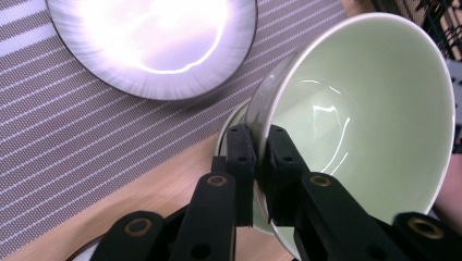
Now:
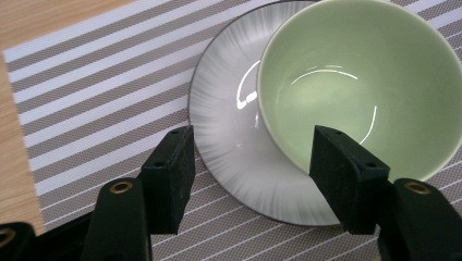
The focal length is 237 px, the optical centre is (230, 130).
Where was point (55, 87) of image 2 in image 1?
out of view
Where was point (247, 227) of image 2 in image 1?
[129, 114]
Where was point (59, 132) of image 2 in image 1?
out of view
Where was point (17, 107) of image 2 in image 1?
out of view
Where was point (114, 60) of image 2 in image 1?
out of view
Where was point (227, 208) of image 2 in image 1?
[108, 100]
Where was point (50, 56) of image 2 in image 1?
out of view
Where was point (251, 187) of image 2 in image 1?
[124, 77]
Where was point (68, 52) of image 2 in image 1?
out of view
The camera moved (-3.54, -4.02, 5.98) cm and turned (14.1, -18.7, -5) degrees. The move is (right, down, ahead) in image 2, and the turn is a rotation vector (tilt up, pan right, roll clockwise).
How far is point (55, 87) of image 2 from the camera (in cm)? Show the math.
Same point in image 1: out of view, so can't triangulate
Depth by eye ≈ 22.3 cm
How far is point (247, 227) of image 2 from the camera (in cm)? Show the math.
Same point in image 1: (129, 114)
Lens distortion: small
Corrected for the turn = (129, 114) rotated by (-14.1, 18.7, 5) degrees = (211, 167)
Parallax in y = 167 − 227 = -60 px
Pixels from centre = 167 − 130 = 37 px
Depth = (focal length × move down − pixels from centre × move ahead) / parallax = (237 × (-4.02) − 37 × 5.98) / (-60) = (-952.74 − 221.26) / (-60) = -1174 / (-60) = 19.6 cm
